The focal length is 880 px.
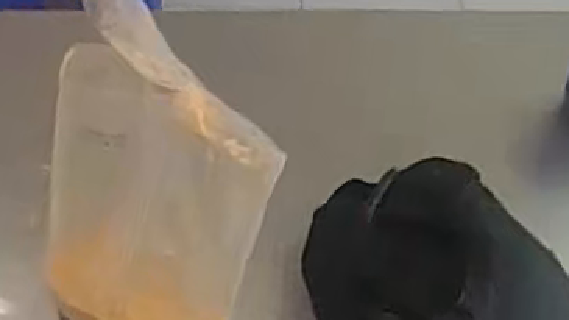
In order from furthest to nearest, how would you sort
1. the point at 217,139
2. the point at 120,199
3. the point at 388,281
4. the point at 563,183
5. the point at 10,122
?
the point at 10,122 > the point at 563,183 > the point at 388,281 > the point at 120,199 > the point at 217,139

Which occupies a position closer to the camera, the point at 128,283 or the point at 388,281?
the point at 128,283

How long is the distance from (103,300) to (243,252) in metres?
0.147

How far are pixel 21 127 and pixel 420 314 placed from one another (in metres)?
0.582

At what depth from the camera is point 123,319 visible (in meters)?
0.628

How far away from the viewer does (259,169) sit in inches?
19.81

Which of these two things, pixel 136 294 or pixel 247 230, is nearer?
pixel 247 230

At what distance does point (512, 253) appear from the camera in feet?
2.351

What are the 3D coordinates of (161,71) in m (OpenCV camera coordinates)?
(-0.073, -0.053, 0.522)

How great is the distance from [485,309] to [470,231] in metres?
0.072

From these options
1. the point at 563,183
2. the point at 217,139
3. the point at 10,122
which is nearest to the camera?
the point at 217,139

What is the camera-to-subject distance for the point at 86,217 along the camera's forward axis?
0.603 metres

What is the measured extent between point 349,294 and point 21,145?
1.782ft

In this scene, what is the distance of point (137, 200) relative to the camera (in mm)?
570

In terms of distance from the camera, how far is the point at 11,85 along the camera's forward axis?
40.12 inches

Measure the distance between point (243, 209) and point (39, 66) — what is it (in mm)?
547

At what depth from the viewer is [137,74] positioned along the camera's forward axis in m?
0.524

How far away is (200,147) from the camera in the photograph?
52.3 cm

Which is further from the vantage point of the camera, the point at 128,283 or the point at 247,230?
the point at 128,283

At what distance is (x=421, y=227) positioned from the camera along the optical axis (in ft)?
2.404

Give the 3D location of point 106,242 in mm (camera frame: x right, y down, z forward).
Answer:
(-122, 57, 603)

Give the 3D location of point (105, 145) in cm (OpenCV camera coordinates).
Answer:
(-11.4, -0.9, 55.9)

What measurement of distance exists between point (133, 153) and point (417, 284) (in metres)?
0.264
